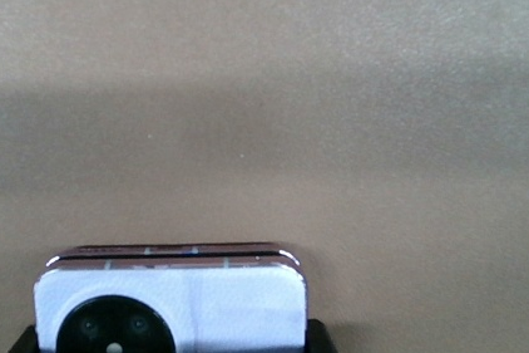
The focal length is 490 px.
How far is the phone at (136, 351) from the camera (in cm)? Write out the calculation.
Real size ≈ 6.9 cm
Opposite edges: (40, 351), (303, 351)
Size in pixels = 303 − 40 = 263 px
Depth = focal length × real size / size in pixels = 490 × 6.9 / 263 = 12.9 cm
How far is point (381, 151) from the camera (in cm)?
13.5
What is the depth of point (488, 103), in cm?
13.2
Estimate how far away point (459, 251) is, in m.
0.14
